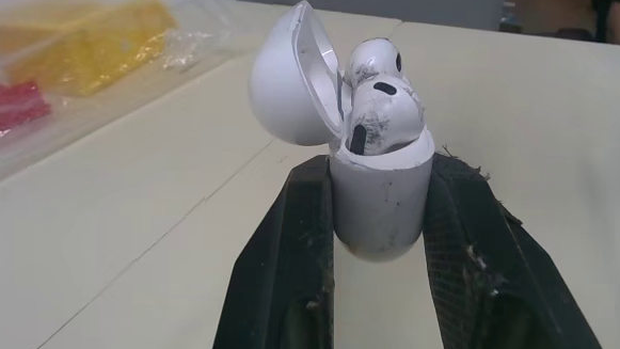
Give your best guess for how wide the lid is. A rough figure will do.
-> 2 cm
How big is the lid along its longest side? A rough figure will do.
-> 3 cm
